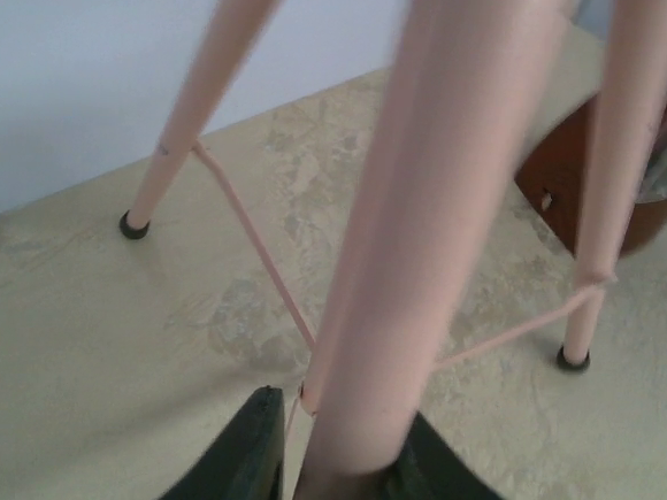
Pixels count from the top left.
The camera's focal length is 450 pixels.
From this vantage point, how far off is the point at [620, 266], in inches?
About 14.7 in.
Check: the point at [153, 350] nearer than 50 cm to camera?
Yep.
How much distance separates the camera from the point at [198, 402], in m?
About 0.259 m.
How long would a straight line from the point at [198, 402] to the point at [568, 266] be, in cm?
About 29.9 cm.
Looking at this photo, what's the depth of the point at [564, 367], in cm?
About 30.9 cm.
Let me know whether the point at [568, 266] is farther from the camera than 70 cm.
Nope.
